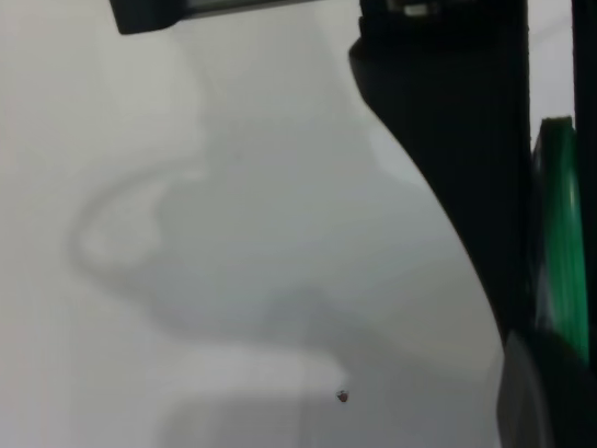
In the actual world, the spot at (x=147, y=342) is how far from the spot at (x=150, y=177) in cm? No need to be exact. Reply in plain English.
Somewhere around 7 cm.

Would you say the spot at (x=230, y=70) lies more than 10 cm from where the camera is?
yes

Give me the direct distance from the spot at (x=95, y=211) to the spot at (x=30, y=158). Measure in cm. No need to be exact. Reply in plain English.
About 4 cm.

